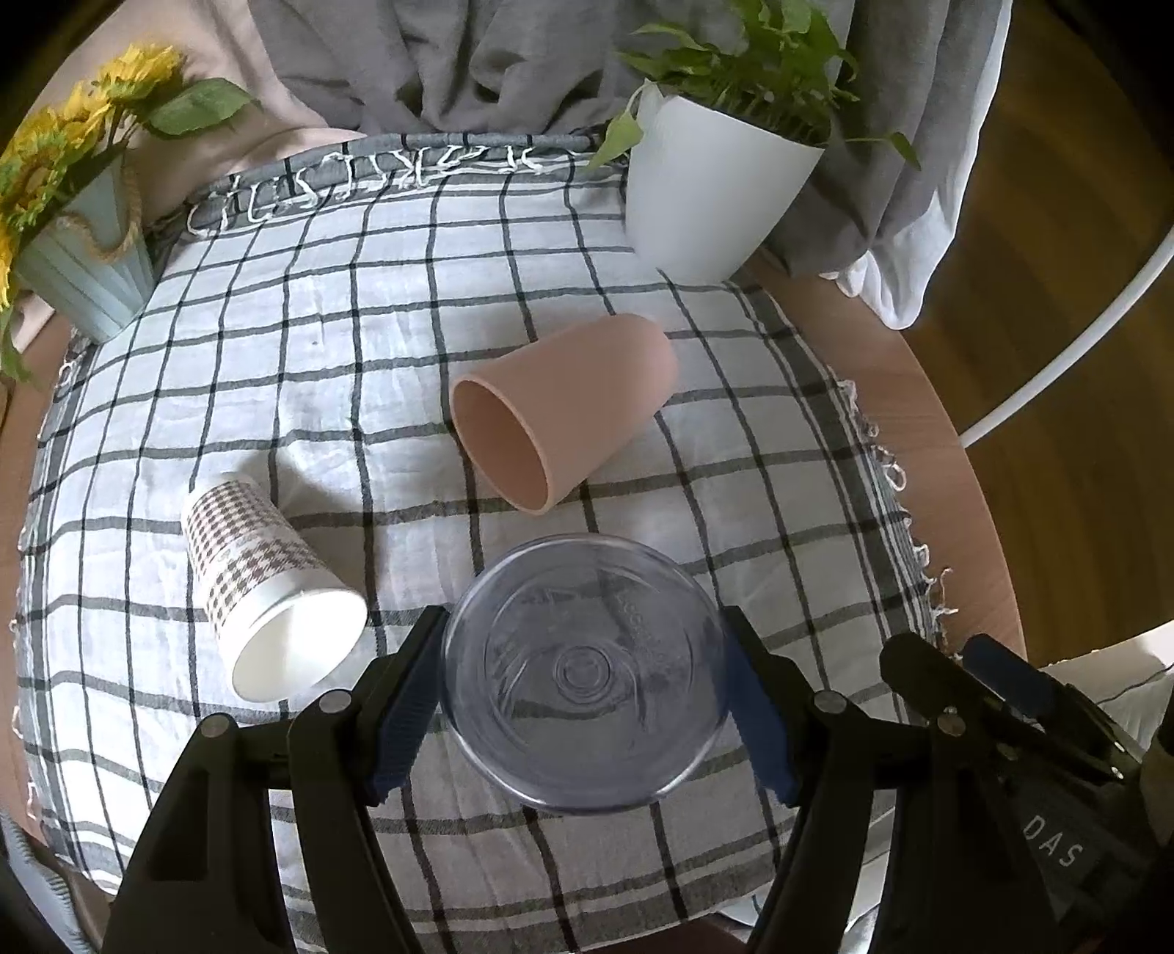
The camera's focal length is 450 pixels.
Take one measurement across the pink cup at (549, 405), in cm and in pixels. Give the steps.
Physical span ≈ 12.1 cm
Edges: (478, 465), (651, 321)
Span in pixels = √((651 - 478)² + (465 - 321)²) = 225 px
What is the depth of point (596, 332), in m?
0.22
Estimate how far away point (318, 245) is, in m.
0.30
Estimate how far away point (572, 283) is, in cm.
31.1
